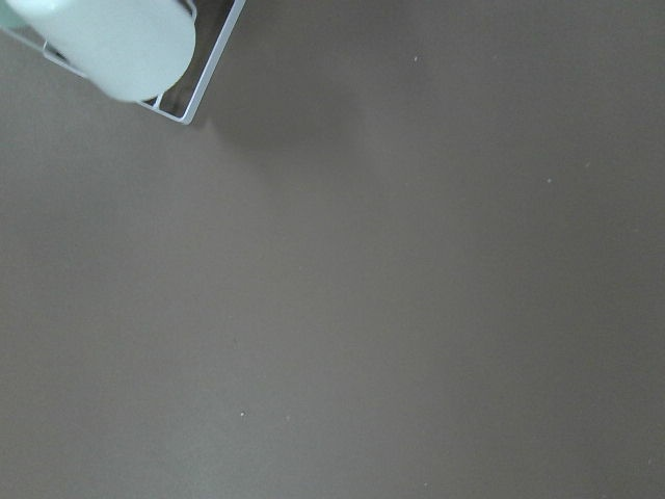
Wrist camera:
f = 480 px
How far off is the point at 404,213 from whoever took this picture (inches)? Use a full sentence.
The point at 404,213 appears at a camera distance of 14.9in.
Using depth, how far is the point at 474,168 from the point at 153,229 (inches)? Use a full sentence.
From the point at 474,168 to the point at 153,229 it is 10.3in.
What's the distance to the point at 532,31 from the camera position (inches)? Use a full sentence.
The camera is separated from the point at 532,31 by 14.3in.
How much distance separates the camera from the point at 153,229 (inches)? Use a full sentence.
The camera is separated from the point at 153,229 by 15.7in.
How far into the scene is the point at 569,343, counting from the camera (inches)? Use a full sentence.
The point at 569,343 appears at a camera distance of 14.6in.
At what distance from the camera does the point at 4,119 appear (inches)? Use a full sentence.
The point at 4,119 lies at roughly 16.1in from the camera.
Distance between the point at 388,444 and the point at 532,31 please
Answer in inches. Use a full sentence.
In the real scene, the point at 388,444 and the point at 532,31 are separated by 13.3in, point to point.
